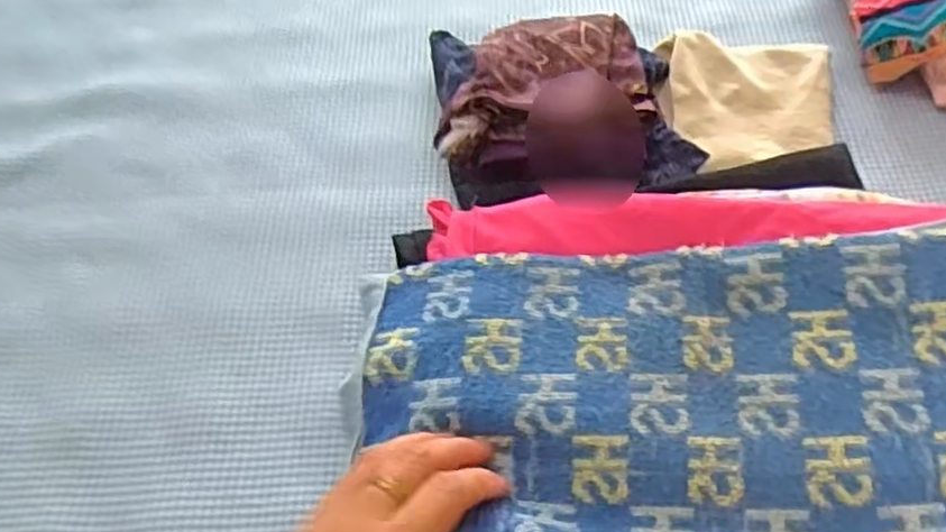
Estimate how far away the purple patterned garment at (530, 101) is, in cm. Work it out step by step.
Opposite edges: (440, 106), (655, 106)
Actual size ≈ 14.9 cm
Size in pixels = 655 − 440 = 215 px
Focal length ≈ 790 px
Distance from the camera = focal length × actual size / size in pixels = 790 × 14.9 / 215 = 54.7 cm
